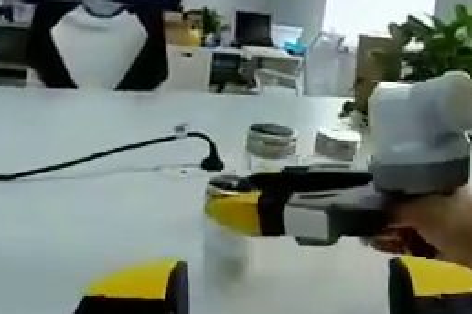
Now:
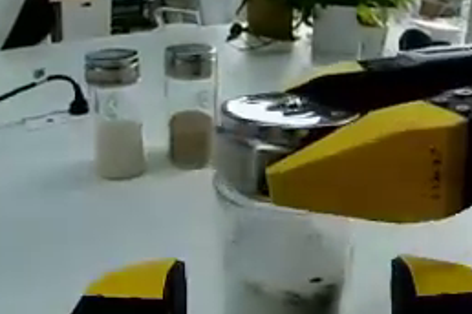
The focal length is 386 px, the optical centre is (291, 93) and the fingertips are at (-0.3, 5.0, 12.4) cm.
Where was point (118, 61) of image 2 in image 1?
[278, 137]
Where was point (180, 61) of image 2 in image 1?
[331, 144]
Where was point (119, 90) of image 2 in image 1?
[272, 161]
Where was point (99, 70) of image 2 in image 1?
[261, 143]
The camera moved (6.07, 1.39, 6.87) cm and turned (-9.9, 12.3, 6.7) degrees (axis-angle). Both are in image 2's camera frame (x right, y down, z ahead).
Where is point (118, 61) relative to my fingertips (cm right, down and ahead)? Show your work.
Match in image 1: (278, 137)
Lens distortion: too large to triangulate
Depth by eye ≈ 32.6 cm
Right of the camera ≈ -15.9 cm
Down from the camera ≈ -3.0 cm
Offset = (right, down, depth) − fingertips = (-15.9, -3.0, 32.6) − (-0.3, 5.0, 12.4) = (-15.6, -8.0, 20.2) cm
Would the fingertips close on that exact spot? no
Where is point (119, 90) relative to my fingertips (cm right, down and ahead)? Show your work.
Match in image 1: (272, 161)
Lens distortion: too large to triangulate
Depth by eye ≈ 33.0 cm
Right of the camera ≈ -15.8 cm
Down from the camera ≈ -0.3 cm
Offset = (right, down, depth) − fingertips = (-15.8, -0.3, 33.0) − (-0.3, 5.0, 12.4) = (-15.5, -5.3, 20.6) cm
Would the fingertips close on that exact spot? no
